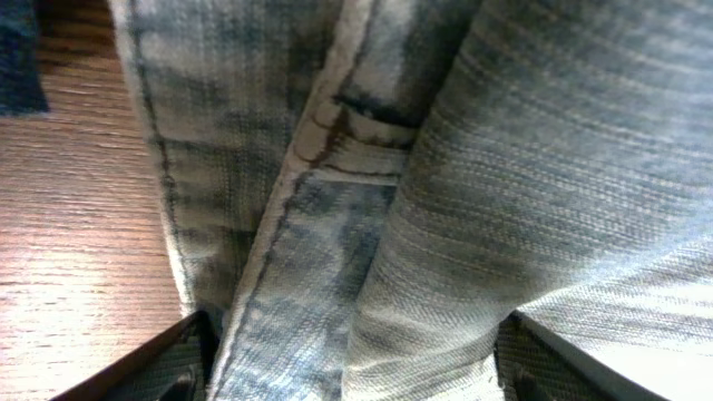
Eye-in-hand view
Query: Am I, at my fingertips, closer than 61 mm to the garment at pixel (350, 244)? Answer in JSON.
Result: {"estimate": true}
